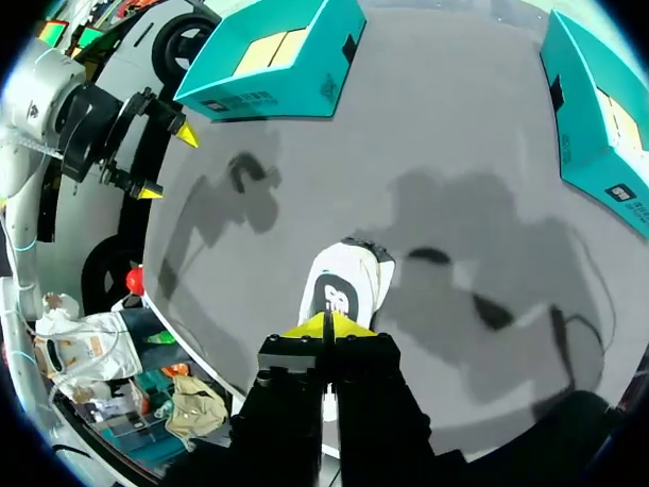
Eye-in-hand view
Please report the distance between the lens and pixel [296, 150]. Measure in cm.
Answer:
37.0 cm
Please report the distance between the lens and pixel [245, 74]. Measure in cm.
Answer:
25.0 cm
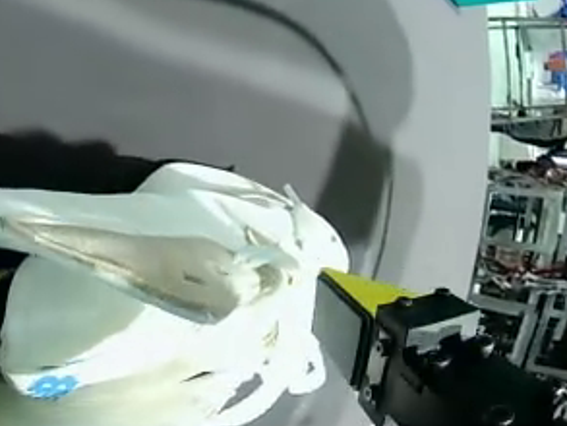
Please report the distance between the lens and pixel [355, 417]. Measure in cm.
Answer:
48.5 cm
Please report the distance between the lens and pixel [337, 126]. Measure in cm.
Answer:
30.7 cm
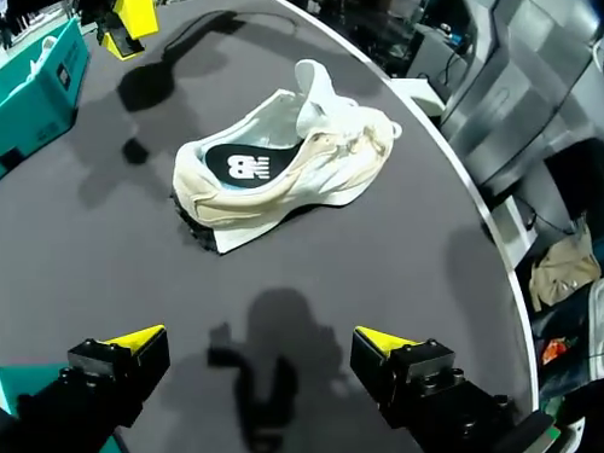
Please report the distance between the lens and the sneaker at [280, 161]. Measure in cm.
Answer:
25.7 cm
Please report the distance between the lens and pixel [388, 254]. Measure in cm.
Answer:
30.0 cm
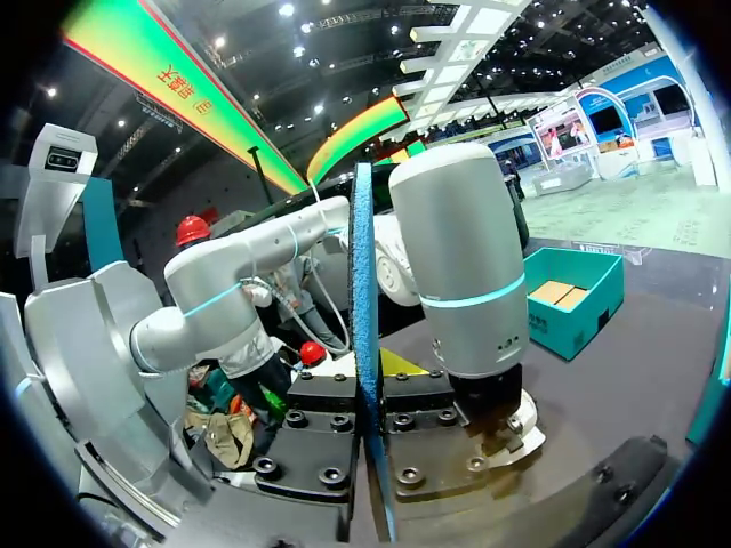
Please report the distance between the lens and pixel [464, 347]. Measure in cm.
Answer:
16.7 cm
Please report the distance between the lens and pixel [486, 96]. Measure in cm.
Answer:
608.7 cm
